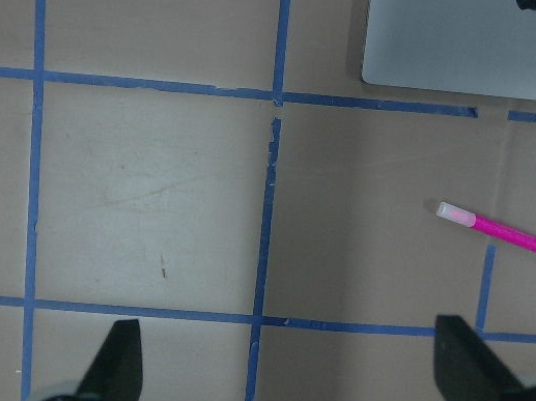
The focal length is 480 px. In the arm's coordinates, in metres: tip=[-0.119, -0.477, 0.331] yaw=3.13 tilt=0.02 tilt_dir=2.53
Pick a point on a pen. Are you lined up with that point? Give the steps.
Pen: pixel (450, 212)
Going straight down, the gripper lands at: (254, 173)
Offset right in the picture ~ 0.203 m
Offset up in the picture ~ -0.044 m
Picture right, in the arm's axes = (cos(yaw), sin(yaw)) = (cos(3.13), sin(3.13)) = (-1.000, 0.012)
Picture up, in the arm's axes = (-sin(yaw), cos(yaw)) = (-0.012, -1.000)
Move = offset right * picture right + offset up * picture up = 0.203 * (-1.000, 0.012) + (-0.044) * (-0.012, -1.000) = (-0.202, 0.046) m
Target = tip + move = (-0.119, -0.477) + (-0.202, 0.046) = (-0.321, -0.431) m
Length of the move = sqrt((-0.202)**2 + 0.046**2) = 0.207 m
Lined up (within 0.02 m)? 0.207 >= 0.02, so no
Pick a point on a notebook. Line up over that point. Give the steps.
Notebook: pixel (474, 0)
Going straight down, the gripper lands at: (254, 173)
Offset right in the picture ~ 0.215 m
Offset up in the picture ~ 0.170 m
Picture right, in the arm's axes = (cos(yaw), sin(yaw)) = (cos(3.13), sin(3.13)) = (-1.000, 0.012)
Picture up, in the arm's axes = (-sin(yaw), cos(yaw)) = (-0.012, -1.000)
Move = offset right * picture right + offset up * picture up = 0.215 * (-1.000, 0.012) + 0.170 * (-0.012, -1.000) = (-0.217, -0.167) m
Target = tip + move = (-0.119, -0.477) + (-0.217, -0.167) = (-0.336, -0.644) m
Length of the move = sqrt((-0.217)**2 + (-0.167)**2) = 0.274 m
Lined up before the move (within 0.02 m)? 0.274 >= 0.02, so no
